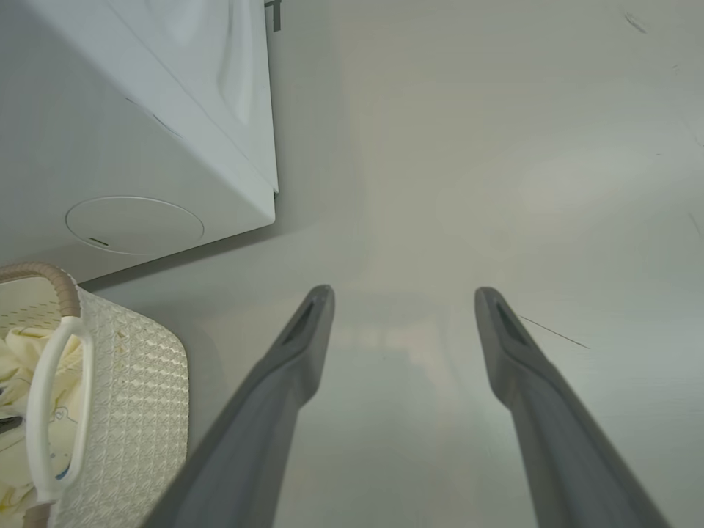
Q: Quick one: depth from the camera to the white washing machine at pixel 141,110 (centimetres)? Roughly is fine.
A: 24 cm
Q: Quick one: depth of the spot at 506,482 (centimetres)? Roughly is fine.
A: 27 cm
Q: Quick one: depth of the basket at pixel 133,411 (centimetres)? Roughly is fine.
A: 29 cm
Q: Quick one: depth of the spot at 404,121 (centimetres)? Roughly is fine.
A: 43 cm
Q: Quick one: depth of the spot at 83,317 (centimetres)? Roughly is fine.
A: 26 cm
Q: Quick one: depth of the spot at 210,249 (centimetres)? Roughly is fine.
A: 44 cm
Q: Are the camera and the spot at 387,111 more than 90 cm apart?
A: No
